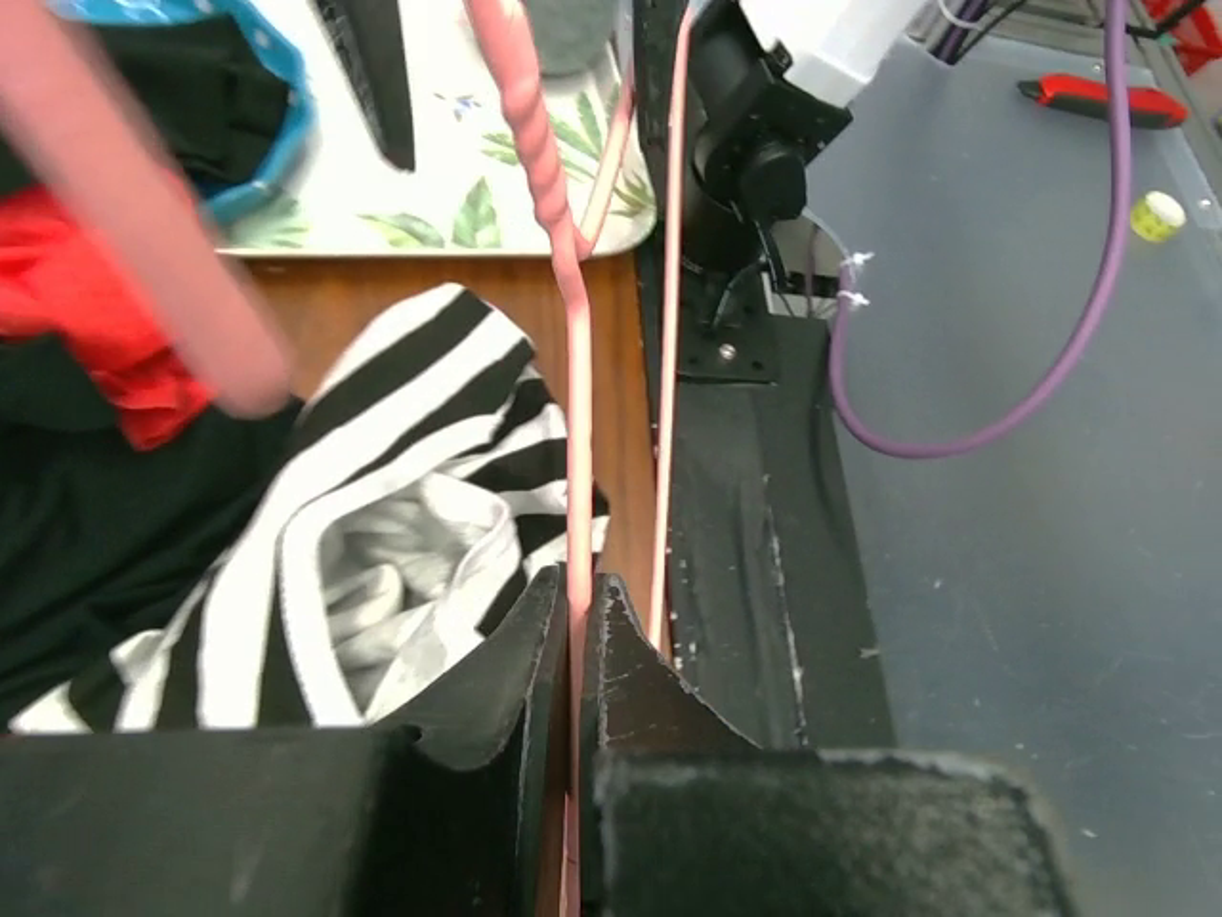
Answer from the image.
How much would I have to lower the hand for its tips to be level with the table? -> I'd estimate 209 mm.
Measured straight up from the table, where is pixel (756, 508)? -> It's 0 mm up.
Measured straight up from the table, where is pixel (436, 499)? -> It's 61 mm up.
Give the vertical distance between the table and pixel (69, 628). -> It's 32 mm up.
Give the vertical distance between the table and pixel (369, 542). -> It's 44 mm up.
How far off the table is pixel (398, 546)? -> Its height is 38 mm.
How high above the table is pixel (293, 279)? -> It's 0 mm up.
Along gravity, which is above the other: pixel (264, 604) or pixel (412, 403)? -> Pixel (264, 604) is higher.
